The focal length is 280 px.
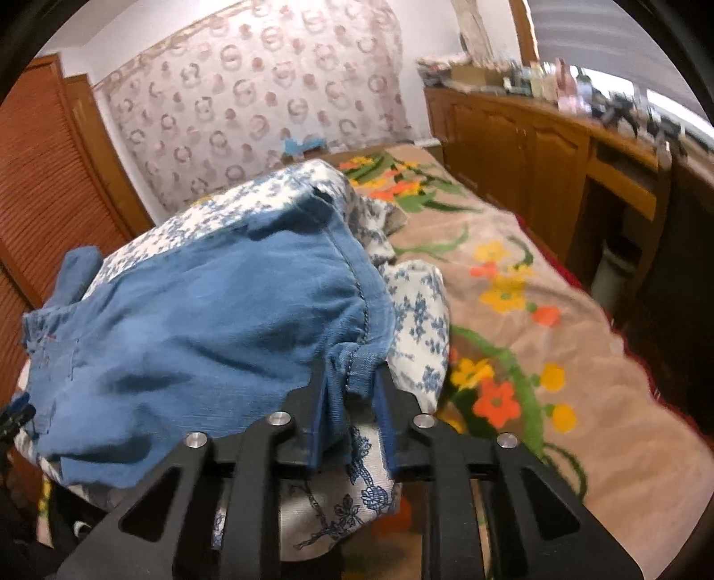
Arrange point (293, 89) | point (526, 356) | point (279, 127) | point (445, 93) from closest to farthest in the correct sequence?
point (526, 356) < point (445, 93) < point (293, 89) < point (279, 127)

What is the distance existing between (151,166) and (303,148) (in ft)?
4.267

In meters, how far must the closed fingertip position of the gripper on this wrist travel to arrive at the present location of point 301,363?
0.027

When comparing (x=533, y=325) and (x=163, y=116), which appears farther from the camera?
(x=163, y=116)

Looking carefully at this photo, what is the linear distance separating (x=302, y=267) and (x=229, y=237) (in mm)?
132

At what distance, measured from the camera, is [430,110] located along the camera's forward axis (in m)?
1.709

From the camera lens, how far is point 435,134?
183.7 centimetres

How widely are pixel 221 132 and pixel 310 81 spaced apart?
0.759m

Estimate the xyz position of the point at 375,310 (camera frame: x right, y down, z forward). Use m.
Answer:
(0.014, 0.008, 0.149)

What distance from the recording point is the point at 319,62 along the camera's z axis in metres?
1.413

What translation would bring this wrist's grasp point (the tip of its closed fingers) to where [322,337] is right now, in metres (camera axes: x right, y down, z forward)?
(-0.015, -0.014, 0.014)

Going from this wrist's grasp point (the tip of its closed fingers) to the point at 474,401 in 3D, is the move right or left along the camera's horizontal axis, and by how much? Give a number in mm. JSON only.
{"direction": "right", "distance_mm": 181}

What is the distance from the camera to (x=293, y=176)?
39.1 centimetres

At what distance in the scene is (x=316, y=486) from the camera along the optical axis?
10.9 cm

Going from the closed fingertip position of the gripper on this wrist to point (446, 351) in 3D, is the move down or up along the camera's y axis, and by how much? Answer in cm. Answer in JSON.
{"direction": "down", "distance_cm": 4.3}

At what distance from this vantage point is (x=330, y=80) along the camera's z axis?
1513 millimetres

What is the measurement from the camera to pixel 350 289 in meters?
0.159

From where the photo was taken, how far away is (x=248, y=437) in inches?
2.64

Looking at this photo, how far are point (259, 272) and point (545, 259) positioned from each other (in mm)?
608

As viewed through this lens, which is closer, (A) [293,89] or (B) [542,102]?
(B) [542,102]

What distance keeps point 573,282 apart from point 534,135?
2.546ft

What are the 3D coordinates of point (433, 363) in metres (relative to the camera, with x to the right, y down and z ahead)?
(0.112, 0.091, 0.348)

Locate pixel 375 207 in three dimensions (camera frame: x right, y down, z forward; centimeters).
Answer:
(6.6, -22.3, 67.3)

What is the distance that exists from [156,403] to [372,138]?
215.3cm

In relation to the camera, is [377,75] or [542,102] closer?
[542,102]

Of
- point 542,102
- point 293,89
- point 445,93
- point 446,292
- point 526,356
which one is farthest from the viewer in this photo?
point 293,89

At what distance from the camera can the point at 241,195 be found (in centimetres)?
39.8
